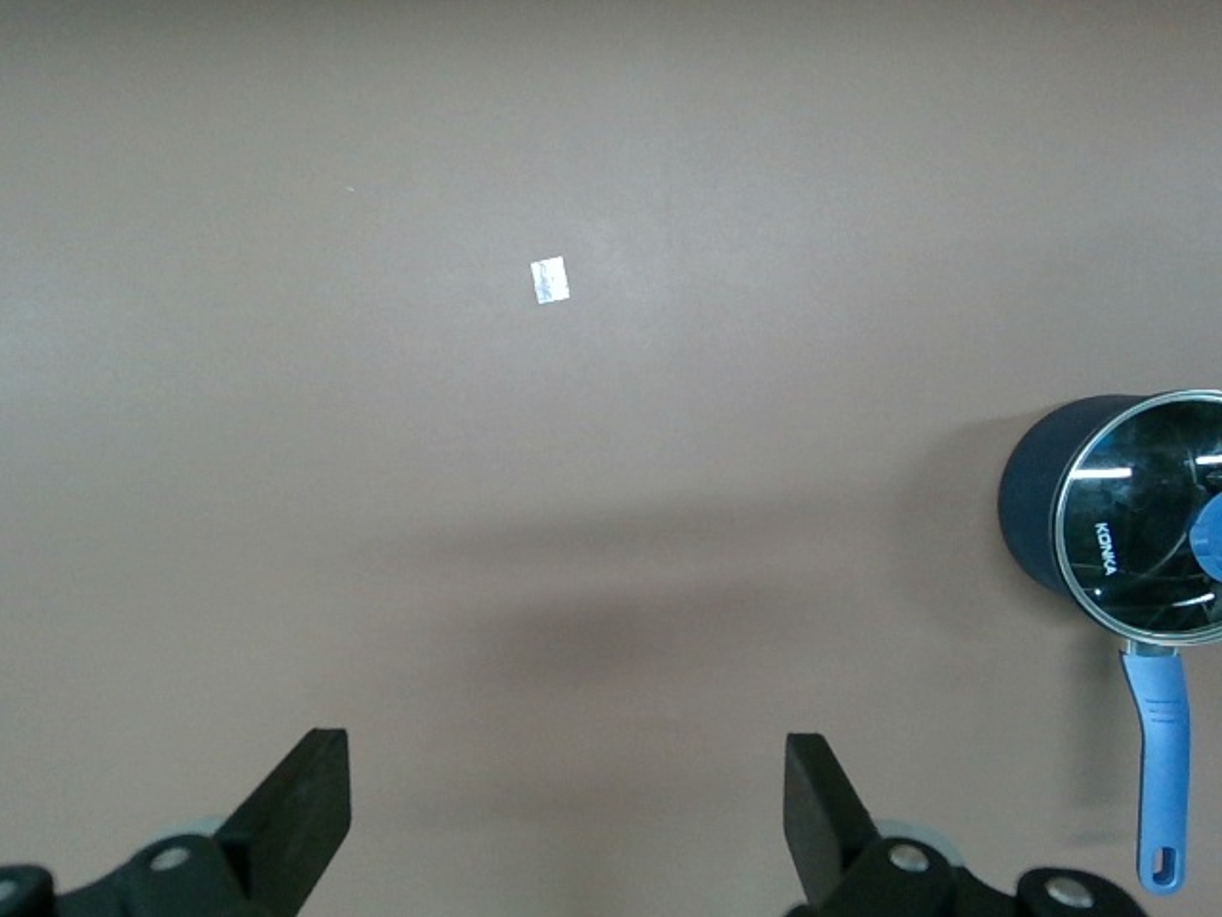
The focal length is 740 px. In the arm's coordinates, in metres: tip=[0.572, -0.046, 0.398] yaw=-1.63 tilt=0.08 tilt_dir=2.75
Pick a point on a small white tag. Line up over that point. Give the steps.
Small white tag: pixel (552, 283)
Where the gripper would land: (616, 463)
Offset right in the image ≈ -0.045 m
Offset up in the image ≈ 0.135 m
Image right, in the arm's axes = (cos(yaw), sin(yaw)) = (cos(-1.63), sin(-1.63)) = (-0.059, -0.998)
Image up, in the arm's axes = (-sin(yaw), cos(yaw)) = (0.998, -0.059)
Move = offset right × image right + offset up × image up = -0.045 × (-0.059, -0.998) + 0.135 × (0.998, -0.059) = (0.137, 0.037) m
New position = tip + move = (0.572, -0.046) + (0.137, 0.037) = (0.709, -0.009) m
Length of the move = √(0.137² + 0.037²) = 0.142 m
Already lined up (within 0.02 m)? 0.142 ≥ 0.02, so no
